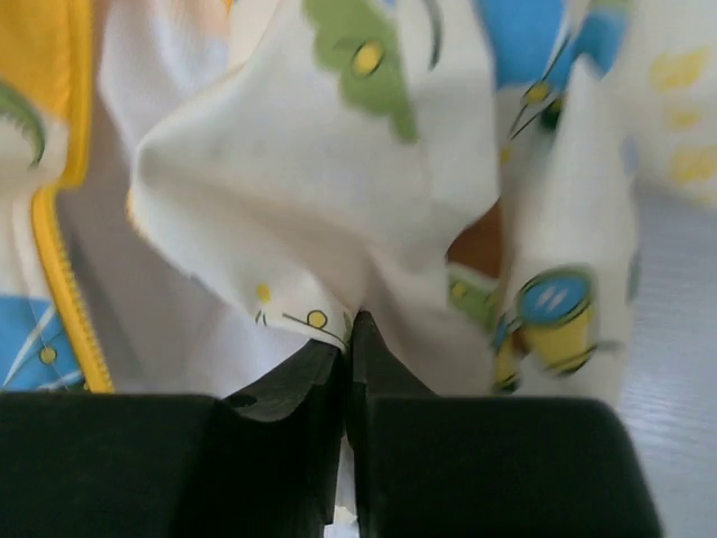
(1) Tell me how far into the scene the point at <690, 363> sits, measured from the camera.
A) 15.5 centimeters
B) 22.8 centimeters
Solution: A
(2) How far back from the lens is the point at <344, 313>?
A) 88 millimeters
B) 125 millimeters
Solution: B
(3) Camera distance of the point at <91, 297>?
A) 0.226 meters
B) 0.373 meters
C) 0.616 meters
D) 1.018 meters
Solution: A
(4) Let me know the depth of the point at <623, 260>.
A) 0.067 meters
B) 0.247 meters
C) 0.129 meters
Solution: C
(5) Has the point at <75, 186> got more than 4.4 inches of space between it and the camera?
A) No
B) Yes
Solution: B
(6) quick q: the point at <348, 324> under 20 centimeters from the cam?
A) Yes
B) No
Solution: A
